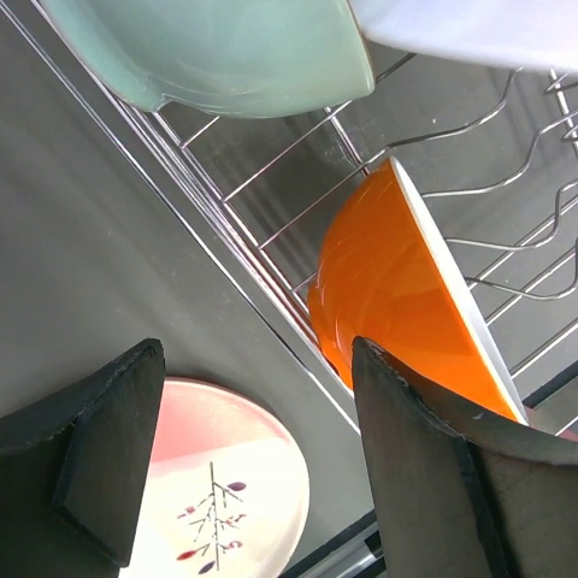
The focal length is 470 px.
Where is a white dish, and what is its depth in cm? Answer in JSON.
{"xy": [226, 464], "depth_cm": 28.4}
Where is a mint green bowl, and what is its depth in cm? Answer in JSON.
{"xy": [248, 59], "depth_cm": 10.5}
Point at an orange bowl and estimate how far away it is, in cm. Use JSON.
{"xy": [389, 285], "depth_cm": 14.6}
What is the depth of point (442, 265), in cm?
13.6
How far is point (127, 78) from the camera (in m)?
0.120
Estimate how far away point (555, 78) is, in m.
0.262
